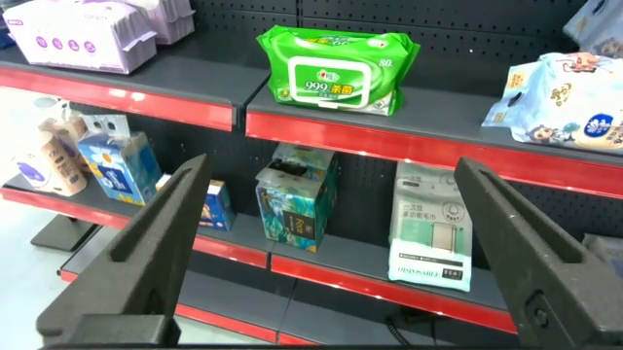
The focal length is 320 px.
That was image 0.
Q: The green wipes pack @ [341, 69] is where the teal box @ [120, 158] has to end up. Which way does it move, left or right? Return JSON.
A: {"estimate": "right"}
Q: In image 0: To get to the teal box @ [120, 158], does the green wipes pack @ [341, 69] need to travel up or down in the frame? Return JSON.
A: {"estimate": "down"}
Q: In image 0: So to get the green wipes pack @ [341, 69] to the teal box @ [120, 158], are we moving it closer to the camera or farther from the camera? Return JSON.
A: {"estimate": "farther"}
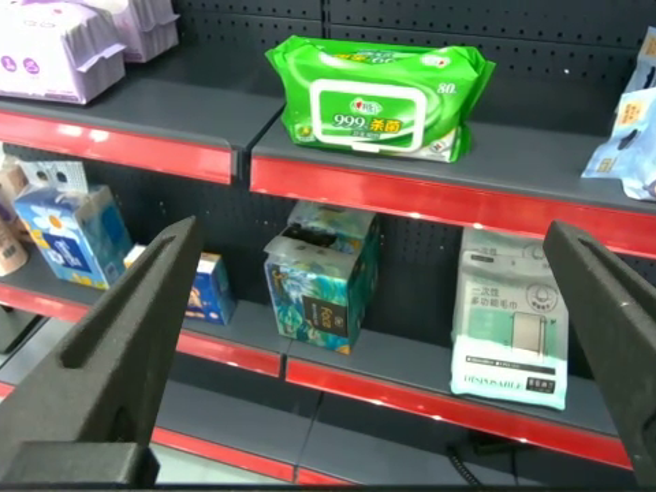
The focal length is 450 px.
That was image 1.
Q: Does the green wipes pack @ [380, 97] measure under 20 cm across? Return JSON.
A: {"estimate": true}
